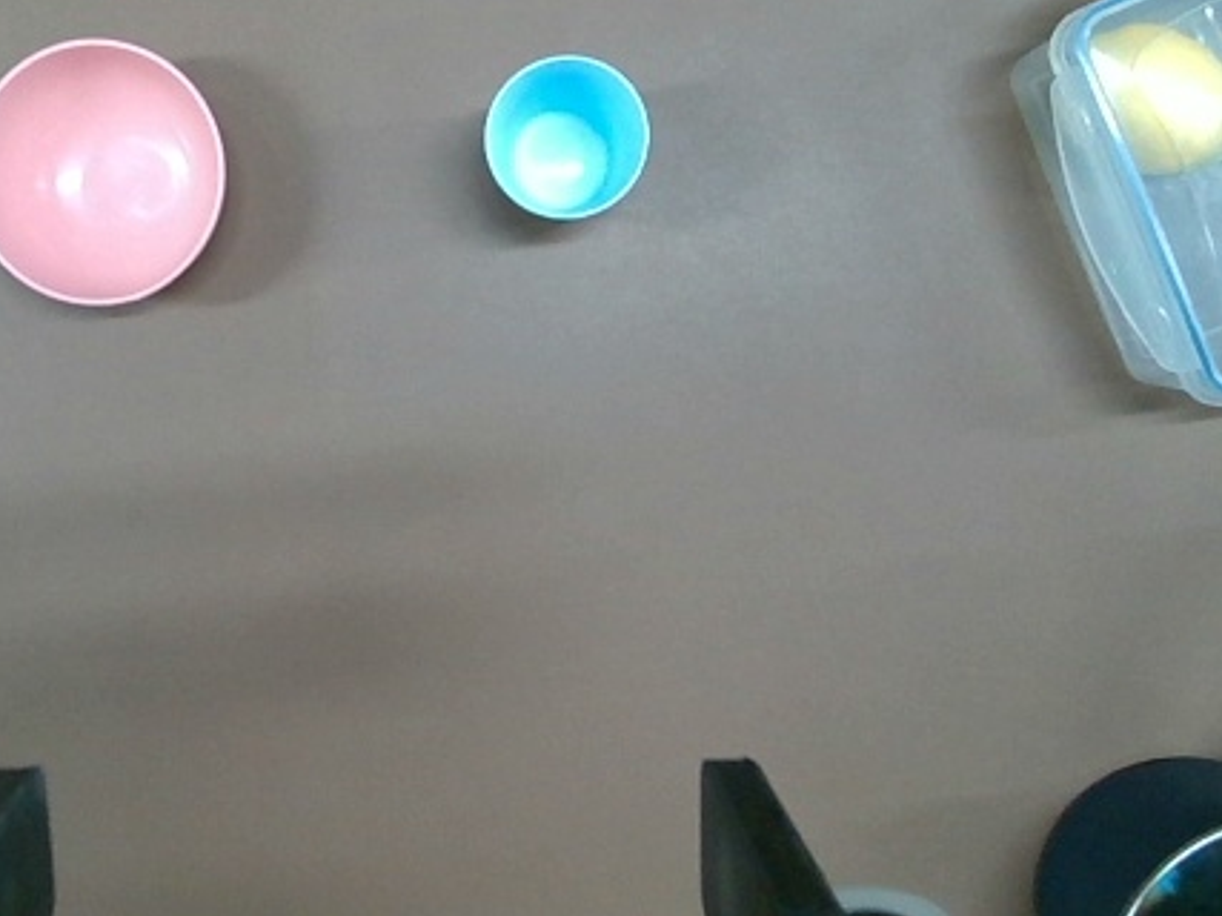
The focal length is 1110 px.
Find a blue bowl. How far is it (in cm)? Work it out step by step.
Position in the image: (570, 124)
Edges: (485, 137), (648, 137)
Size in pixels = 648 − 485 = 163 px
Actual size ≈ 8.2 cm
Depth = focal length × actual size / size in pixels = 1110 × 8.2 / 163 = 55.8 cm
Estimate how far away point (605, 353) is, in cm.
60.5
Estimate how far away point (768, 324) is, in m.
0.600
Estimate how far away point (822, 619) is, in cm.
60.5
